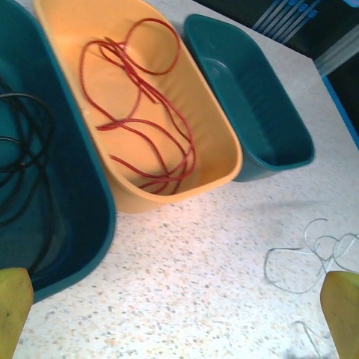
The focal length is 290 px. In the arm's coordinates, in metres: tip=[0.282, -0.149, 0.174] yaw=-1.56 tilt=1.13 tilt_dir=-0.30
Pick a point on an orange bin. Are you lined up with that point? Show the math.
Orange bin: at (223, 142)
Spot straight below the gripper: (54, 326)
Gap right in the picture ~ 0.127 m
Gap up in the picture ~ 0.188 m
Picture right, in the arm's axes = (cos(yaw), sin(yaw)) = (cos(-1.56), sin(-1.56)) = (0.011, -1.000)
Picture up, in the arm's axes = (-sin(yaw), cos(yaw)) = (1.000, 0.011)
Move = gap right * picture right + gap up * picture up = 0.127 * (0.011, -1.000) + 0.188 * (1.000, 0.011) = (0.189, -0.125) m
Goal = tip + move = (0.282, -0.149) + (0.189, -0.125) = (0.471, -0.274) m
Distance to move = sqrt(0.189**2 + (-0.125)**2) = 0.227 m
Lined up (within 0.02 m)? 0.227 >= 0.02, so no
